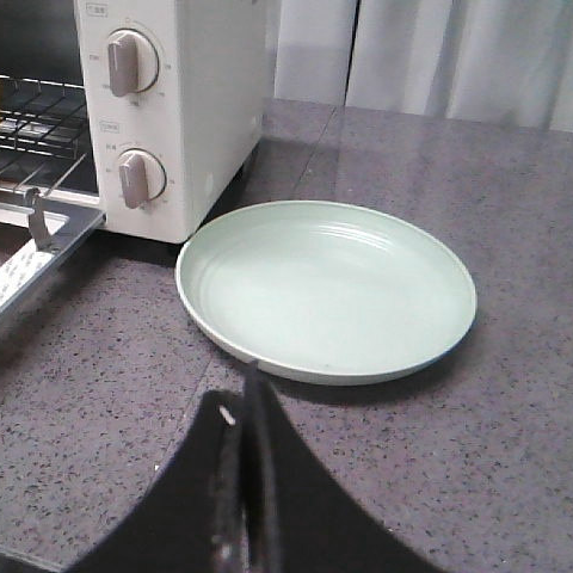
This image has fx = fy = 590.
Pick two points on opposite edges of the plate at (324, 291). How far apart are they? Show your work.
True size: about 18.8 cm
Edges: (177, 284), (475, 301)
Apparent size = sqrt((475 - 177)^2 + (301 - 284)^2) = 298 px
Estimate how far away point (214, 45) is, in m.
0.39
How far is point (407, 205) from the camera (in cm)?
52.8
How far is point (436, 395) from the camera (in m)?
0.34
